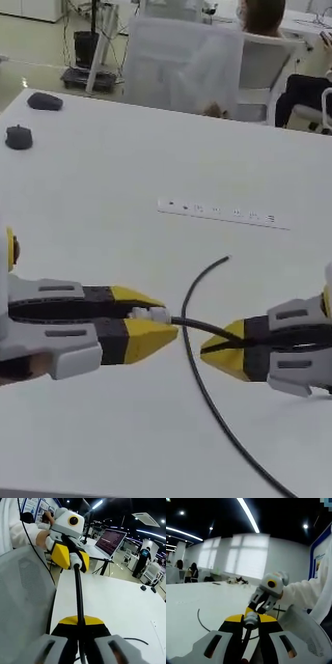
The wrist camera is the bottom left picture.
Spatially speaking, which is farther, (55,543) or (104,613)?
(104,613)

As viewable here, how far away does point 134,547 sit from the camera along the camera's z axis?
4550mm

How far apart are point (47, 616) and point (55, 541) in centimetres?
27.9

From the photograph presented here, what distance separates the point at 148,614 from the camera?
1.343ft

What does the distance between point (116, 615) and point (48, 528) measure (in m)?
1.526

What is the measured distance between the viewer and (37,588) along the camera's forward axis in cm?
26.5

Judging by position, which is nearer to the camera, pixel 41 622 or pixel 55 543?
pixel 55 543

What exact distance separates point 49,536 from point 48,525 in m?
1.420

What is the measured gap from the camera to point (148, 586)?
2.676 feet

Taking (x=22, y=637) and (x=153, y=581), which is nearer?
(x=22, y=637)

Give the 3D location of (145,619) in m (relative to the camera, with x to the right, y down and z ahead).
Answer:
(0.381, 0.238, 0.372)

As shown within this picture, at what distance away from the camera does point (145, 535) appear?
150.06 inches

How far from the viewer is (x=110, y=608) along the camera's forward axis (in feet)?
1.307

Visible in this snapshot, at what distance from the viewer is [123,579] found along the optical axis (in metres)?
2.578

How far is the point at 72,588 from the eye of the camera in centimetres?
45.3

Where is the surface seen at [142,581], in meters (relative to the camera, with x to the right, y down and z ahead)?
(2.335, 0.045, 2.690)

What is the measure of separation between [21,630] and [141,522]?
490.9 cm

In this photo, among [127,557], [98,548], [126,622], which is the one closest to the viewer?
[126,622]

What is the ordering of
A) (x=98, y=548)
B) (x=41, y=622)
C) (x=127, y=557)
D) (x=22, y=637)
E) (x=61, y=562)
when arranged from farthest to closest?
(x=127, y=557), (x=98, y=548), (x=41, y=622), (x=22, y=637), (x=61, y=562)

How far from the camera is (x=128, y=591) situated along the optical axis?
58.2 cm

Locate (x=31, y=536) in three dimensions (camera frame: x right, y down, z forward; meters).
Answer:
(-0.176, -0.152, 0.215)

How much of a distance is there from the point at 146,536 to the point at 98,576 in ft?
19.412

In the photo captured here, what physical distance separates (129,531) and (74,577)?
5868mm
